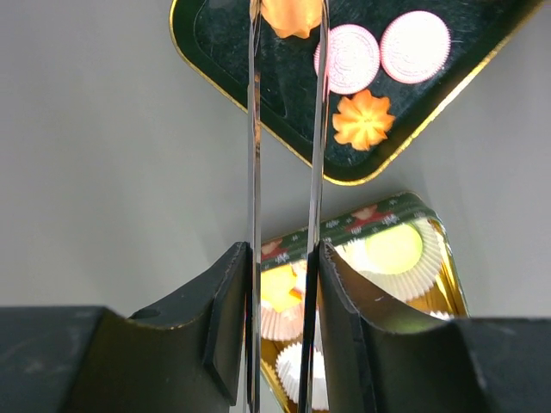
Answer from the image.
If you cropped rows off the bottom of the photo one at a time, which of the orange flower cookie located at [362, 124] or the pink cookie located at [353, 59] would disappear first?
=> the orange flower cookie
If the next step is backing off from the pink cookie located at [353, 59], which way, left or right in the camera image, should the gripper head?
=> left
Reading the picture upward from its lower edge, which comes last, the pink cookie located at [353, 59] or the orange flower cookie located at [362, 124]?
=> the pink cookie
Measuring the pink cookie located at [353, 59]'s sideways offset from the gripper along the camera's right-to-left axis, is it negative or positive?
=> negative
